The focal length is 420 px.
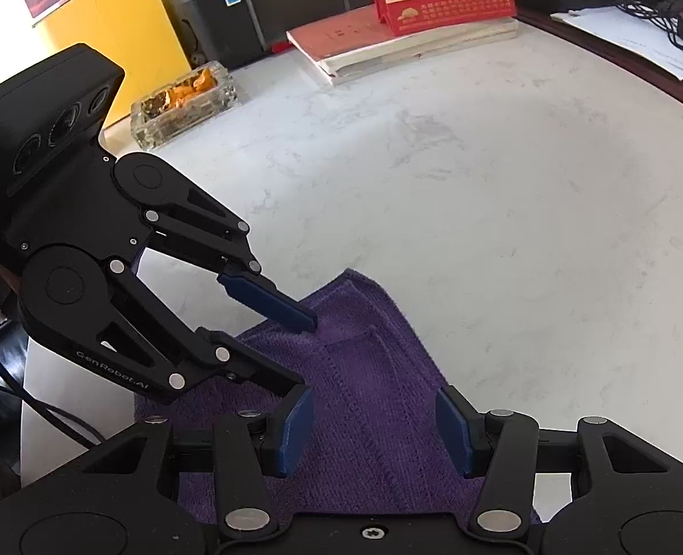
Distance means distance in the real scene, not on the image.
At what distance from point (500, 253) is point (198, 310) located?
0.20 metres

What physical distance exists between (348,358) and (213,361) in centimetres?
7.5

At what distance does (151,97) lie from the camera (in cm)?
50.7

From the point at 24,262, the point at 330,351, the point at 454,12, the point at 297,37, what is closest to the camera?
the point at 24,262

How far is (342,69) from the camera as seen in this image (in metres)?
0.43

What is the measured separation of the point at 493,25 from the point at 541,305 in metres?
0.40

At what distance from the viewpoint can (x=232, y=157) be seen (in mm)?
396

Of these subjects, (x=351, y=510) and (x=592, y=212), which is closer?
(x=351, y=510)

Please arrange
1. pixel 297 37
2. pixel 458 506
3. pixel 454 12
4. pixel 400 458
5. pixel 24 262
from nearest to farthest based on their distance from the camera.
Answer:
pixel 24 262 < pixel 458 506 < pixel 400 458 < pixel 454 12 < pixel 297 37

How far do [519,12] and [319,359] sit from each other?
66.1 centimetres

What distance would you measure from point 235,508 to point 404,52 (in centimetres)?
48.8

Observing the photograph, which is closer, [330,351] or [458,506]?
[458,506]

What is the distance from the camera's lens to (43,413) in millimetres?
252

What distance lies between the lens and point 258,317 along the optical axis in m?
0.26

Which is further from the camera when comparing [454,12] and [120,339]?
[454,12]

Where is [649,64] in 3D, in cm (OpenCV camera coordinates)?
(39.5, -28.9, 40.1)

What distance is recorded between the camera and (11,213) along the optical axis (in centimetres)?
13.6

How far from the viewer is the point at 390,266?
0.26m

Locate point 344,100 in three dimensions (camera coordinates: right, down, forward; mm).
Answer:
(1, -182, 413)

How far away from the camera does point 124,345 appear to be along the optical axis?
158 mm

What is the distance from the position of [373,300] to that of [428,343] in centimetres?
4.2

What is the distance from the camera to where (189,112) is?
1.484 ft

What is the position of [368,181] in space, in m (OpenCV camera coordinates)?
(0.020, -0.073, 0.318)
